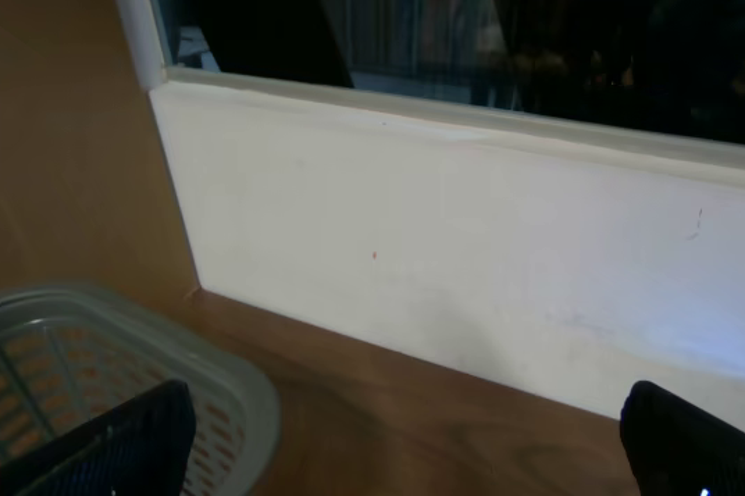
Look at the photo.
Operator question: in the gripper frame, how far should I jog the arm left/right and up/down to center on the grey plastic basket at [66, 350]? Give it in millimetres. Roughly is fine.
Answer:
303 left; 188 down
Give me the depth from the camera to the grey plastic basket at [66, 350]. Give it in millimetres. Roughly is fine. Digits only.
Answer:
400
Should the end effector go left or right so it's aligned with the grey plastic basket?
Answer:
left
